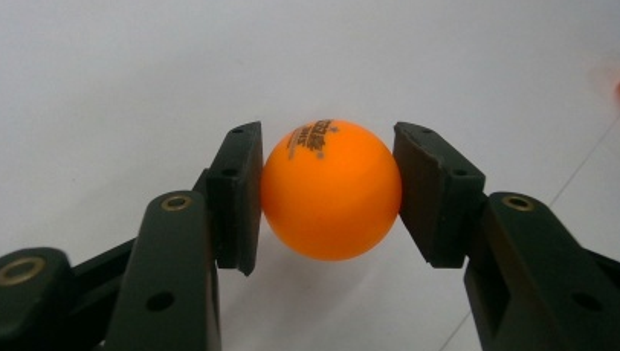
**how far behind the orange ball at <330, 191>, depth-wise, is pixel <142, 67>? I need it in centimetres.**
Around 8.4 cm

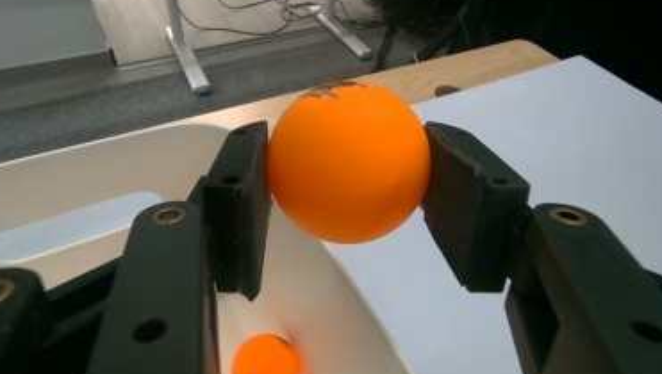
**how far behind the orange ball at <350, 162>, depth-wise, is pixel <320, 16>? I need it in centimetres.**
Around 196.5 cm

